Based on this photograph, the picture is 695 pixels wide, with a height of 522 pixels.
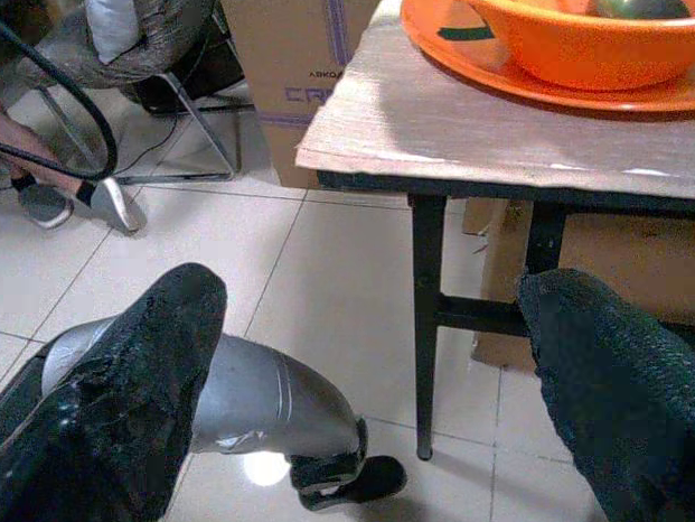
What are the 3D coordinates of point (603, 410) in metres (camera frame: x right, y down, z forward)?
(0.040, 0.024, 0.072)

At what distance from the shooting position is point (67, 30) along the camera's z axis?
1.11 metres

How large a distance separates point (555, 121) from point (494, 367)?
65.9 centimetres

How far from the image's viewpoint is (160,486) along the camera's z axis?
68 millimetres

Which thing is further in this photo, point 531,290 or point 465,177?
point 465,177

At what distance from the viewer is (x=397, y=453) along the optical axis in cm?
77.1

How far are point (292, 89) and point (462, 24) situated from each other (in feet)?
2.47

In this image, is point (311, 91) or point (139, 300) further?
point (311, 91)

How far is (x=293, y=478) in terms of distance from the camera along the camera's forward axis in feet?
1.72

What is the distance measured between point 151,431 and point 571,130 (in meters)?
0.23

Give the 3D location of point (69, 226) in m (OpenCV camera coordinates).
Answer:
(-0.780, -0.096, 1.247)

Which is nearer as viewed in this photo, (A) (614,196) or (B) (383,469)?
(A) (614,196)

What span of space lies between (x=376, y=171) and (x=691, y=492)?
0.636ft

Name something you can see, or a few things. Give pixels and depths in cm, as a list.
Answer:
- cardboard box [304, 52]: 91.7 cm

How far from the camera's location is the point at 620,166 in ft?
0.68

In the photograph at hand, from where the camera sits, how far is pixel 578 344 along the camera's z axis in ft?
0.26

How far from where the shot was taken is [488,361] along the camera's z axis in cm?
82.3

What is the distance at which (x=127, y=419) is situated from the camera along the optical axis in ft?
0.20
